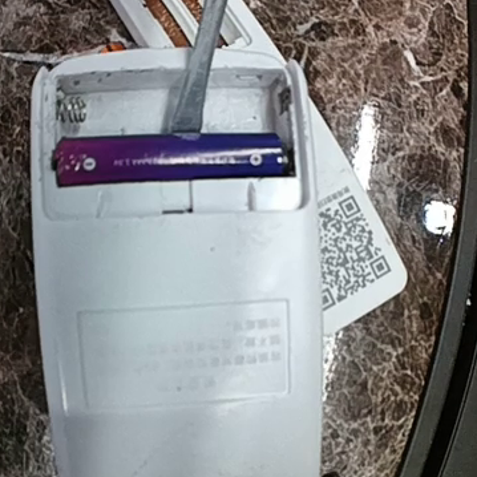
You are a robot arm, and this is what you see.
I need the length of the purple battery.
A. 4.4 cm
B. 2.3 cm
C. 8.3 cm
A
Is the QR label nearer the camera than the purple battery, or is it the reverse?
A. the purple battery
B. the QR label
A
